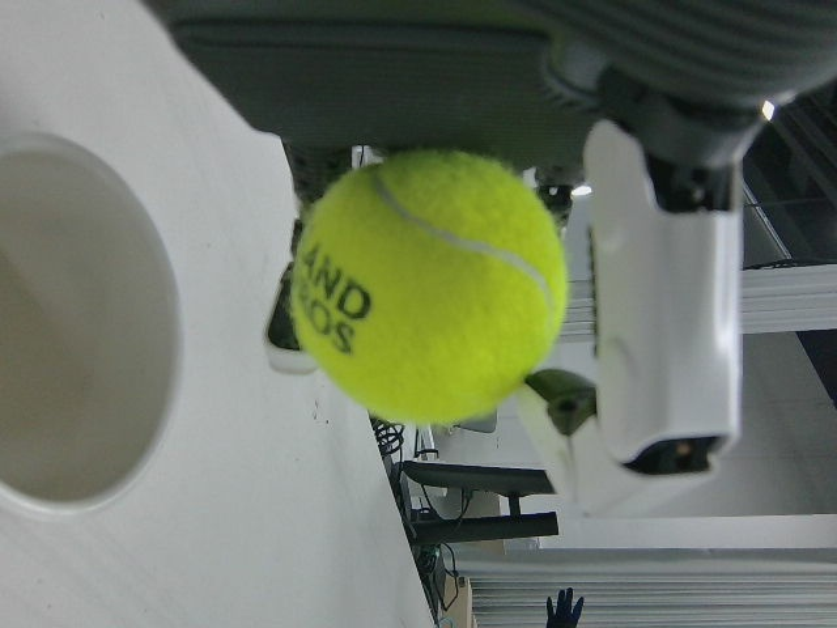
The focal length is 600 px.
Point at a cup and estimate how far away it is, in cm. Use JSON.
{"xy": [80, 326], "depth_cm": 19.9}
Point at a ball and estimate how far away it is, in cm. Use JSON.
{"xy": [432, 287], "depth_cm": 10.1}
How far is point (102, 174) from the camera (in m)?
0.168
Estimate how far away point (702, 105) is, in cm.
6.7
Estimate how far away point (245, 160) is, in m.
0.466
